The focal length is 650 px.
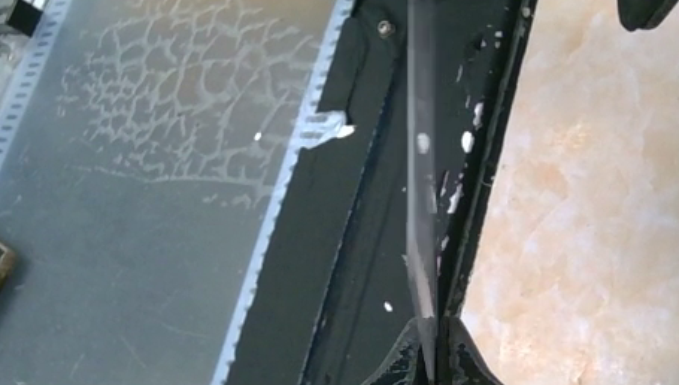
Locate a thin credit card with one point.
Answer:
[421,151]

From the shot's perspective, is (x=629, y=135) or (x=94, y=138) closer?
(x=629, y=135)

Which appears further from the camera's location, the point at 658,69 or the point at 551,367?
the point at 658,69

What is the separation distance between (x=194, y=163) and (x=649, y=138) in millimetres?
300

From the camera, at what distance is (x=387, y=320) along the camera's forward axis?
1.067 feet

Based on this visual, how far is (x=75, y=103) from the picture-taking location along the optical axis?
59.4cm

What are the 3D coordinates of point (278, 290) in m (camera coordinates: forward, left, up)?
(0.374, 0.033, -0.056)

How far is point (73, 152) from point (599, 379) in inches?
18.02

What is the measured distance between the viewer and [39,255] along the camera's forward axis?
0.539m

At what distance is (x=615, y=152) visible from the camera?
0.932ft

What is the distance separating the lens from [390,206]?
35.0 cm

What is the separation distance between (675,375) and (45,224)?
18.91 inches

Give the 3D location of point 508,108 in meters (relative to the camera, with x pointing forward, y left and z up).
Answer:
(0.332, -0.089, 0.044)

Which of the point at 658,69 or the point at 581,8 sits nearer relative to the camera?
the point at 658,69

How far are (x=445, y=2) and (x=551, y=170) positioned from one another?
0.440 ft

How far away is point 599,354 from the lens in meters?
0.254

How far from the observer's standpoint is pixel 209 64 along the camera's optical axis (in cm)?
49.6

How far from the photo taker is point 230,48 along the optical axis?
0.489 meters
